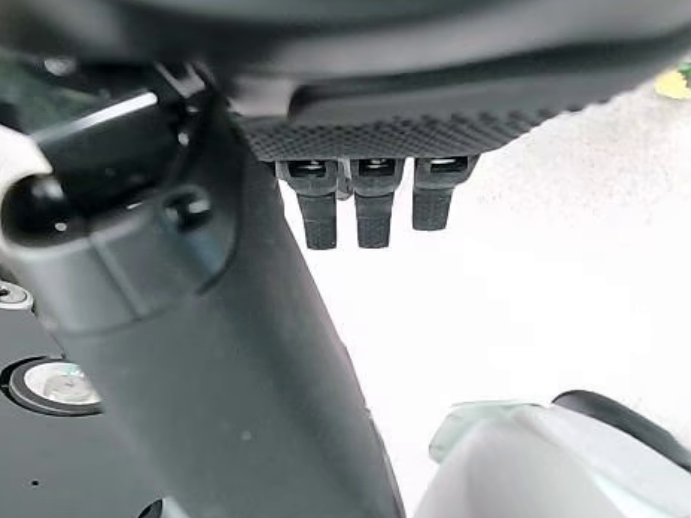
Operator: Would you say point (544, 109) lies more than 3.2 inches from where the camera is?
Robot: nope
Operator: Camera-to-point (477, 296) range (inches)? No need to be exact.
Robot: 19
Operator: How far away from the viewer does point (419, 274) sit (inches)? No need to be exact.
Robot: 20
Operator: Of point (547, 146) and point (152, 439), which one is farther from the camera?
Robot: point (547, 146)
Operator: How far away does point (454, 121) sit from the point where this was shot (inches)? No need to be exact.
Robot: 3
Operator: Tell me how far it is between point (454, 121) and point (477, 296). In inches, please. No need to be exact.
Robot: 17
